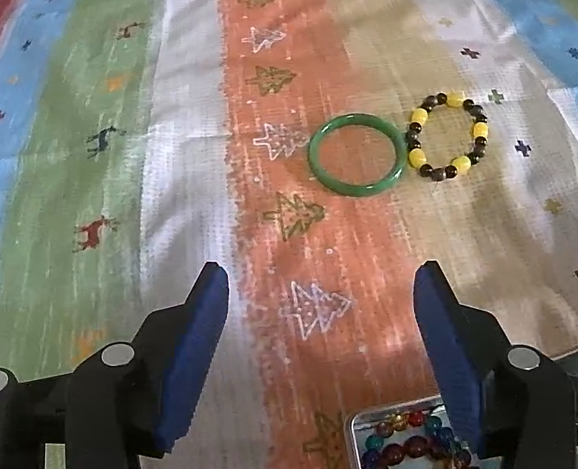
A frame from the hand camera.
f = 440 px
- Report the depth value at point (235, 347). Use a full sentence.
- Seen from the camera, point (235, 347) lies at a depth of 0.25m.
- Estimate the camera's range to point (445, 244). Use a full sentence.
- From the lens, point (445, 244) is about 0.28m away.
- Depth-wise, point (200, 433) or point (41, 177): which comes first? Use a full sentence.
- Of point (200, 433) and point (41, 177), the lower depth value goes to point (200, 433).
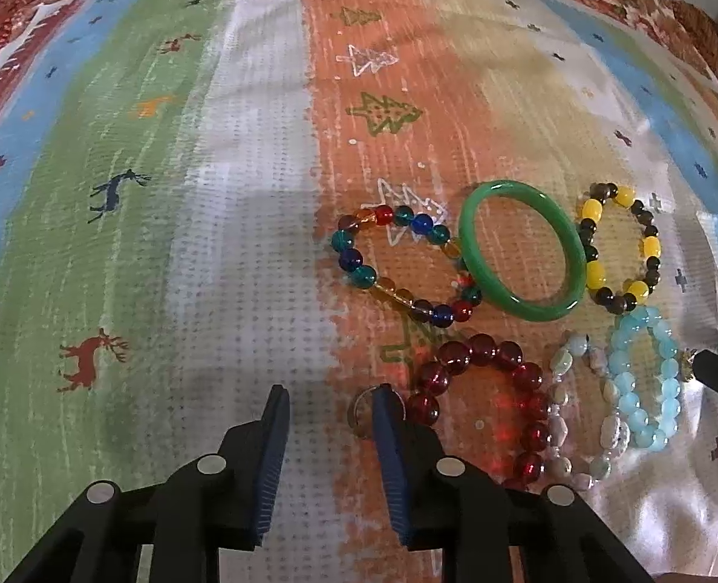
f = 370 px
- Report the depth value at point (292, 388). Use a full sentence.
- Seen from the camera, point (292, 388) lies at a depth of 0.13m.
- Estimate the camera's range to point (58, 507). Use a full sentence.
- From the lens, point (58, 507) is about 0.09m away.
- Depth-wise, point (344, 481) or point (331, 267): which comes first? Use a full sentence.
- Of point (344, 481) and point (331, 267), the lower depth value goes to point (344, 481).
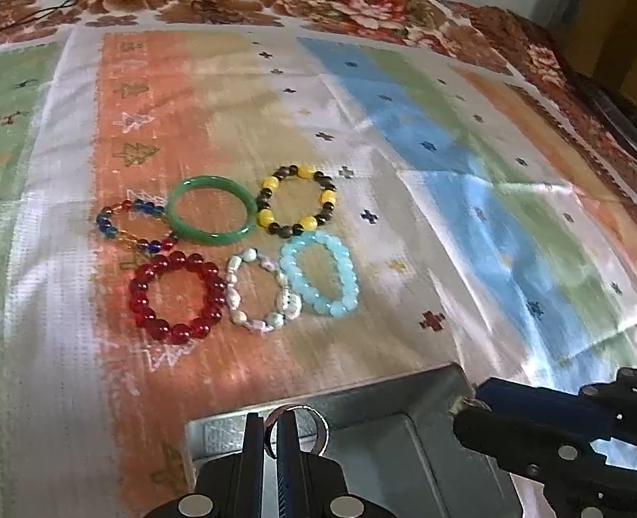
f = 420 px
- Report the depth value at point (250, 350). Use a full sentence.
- Seen from the camera, point (250, 350) lies at a depth of 0.26m.
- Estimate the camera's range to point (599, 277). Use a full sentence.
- From the lens, point (599, 277) is about 0.44m away.
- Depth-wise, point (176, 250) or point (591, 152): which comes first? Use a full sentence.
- Of point (176, 250) and point (591, 152), the lower depth value goes to point (176, 250).
